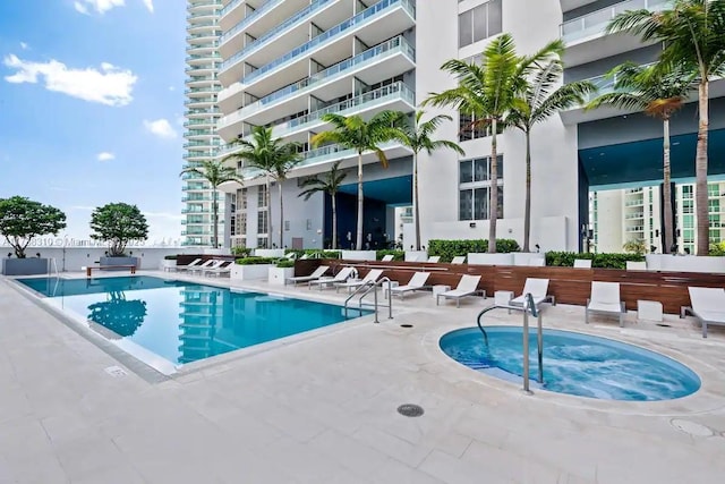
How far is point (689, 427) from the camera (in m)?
3.11
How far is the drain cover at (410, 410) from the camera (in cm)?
342.5
